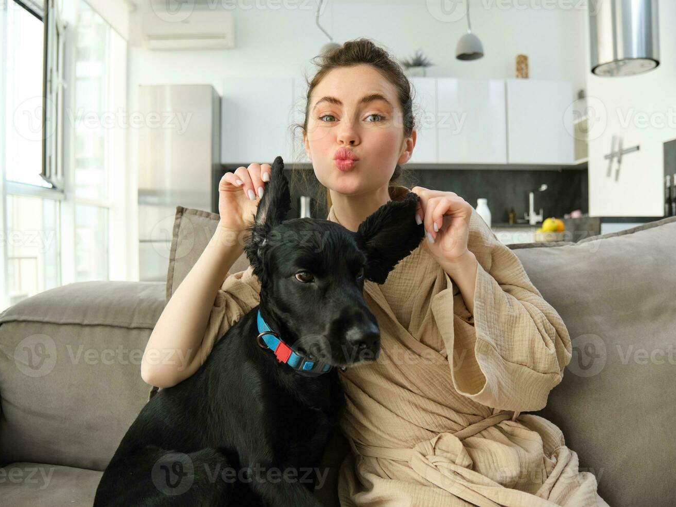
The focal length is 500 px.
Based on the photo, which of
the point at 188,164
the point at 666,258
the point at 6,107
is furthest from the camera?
the point at 188,164

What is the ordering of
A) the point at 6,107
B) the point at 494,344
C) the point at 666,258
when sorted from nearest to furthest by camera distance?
the point at 494,344 → the point at 666,258 → the point at 6,107

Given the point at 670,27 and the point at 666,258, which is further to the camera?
the point at 670,27

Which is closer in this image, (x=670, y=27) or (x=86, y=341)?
(x=86, y=341)

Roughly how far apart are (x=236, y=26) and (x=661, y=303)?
536 centimetres

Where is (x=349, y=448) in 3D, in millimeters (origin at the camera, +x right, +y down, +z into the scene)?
(27, 459, 1186)

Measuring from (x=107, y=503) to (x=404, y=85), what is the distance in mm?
1091

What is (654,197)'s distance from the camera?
150 inches

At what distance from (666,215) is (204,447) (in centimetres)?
369

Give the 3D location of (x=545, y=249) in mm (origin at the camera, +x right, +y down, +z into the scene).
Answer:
(552, -10, 1329)

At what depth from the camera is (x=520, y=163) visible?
5274mm

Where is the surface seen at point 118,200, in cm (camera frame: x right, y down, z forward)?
(-234, -56, 540)

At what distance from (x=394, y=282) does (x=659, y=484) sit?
0.71m

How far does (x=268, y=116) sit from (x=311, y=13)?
1337 millimetres

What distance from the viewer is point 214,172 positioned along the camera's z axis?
5009 millimetres

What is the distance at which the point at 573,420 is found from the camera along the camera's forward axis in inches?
42.9

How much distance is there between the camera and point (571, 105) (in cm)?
525

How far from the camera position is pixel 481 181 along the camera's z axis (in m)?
5.65

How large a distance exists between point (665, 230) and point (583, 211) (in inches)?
180

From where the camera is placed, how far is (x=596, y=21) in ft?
11.2

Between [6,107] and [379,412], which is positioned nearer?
[379,412]

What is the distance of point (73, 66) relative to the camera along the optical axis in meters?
4.40

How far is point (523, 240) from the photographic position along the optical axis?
497 cm
